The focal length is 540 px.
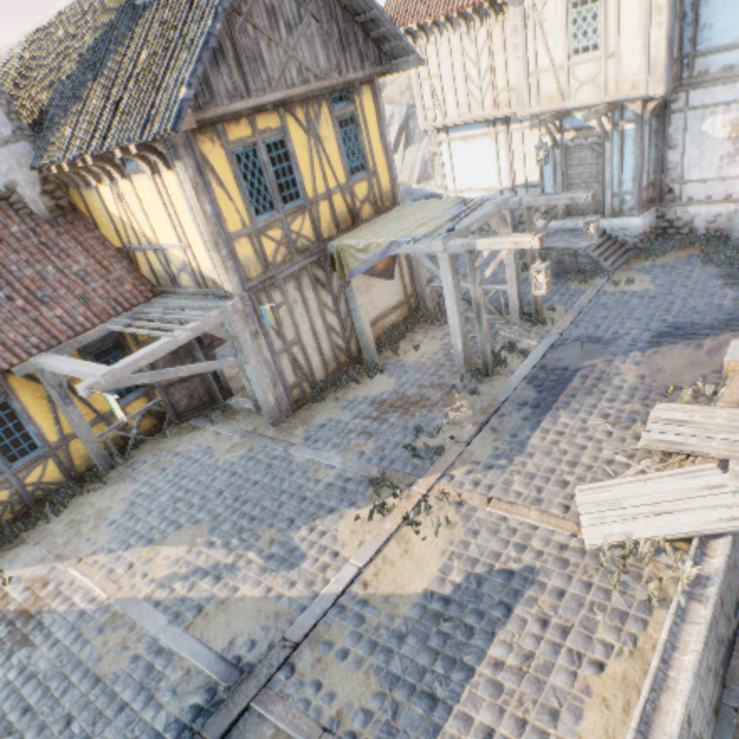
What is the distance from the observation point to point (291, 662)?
6534 millimetres

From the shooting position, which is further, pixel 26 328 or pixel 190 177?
pixel 26 328

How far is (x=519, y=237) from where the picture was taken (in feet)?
32.0

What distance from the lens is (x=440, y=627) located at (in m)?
6.46

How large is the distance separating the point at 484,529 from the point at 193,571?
4.69 m

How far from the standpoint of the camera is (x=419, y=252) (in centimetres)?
1119

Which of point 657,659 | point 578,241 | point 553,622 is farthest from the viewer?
point 578,241

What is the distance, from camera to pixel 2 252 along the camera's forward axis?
11583mm

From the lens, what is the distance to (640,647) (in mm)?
5602

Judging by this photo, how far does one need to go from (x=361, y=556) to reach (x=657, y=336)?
812 centimetres

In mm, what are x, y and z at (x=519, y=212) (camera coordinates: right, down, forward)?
(5382, -5461, 19651)

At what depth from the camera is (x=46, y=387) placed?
1111 centimetres

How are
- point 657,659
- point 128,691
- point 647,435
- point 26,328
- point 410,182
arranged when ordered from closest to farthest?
point 657,659 < point 128,691 < point 647,435 < point 26,328 < point 410,182

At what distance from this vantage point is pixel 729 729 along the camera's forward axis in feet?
23.0

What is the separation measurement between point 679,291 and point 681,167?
4350 millimetres

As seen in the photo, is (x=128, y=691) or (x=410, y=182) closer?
(x=128, y=691)

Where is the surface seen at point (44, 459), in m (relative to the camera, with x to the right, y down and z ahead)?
(-6.70, 1.91, 11.25)

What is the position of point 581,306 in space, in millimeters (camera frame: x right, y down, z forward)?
(5359, -1520, 13562)

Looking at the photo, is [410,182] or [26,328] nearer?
[26,328]

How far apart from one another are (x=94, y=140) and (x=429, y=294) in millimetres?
8476

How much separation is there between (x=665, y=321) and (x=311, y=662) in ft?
34.1

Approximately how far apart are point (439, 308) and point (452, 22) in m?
9.25

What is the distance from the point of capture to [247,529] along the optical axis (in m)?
9.08
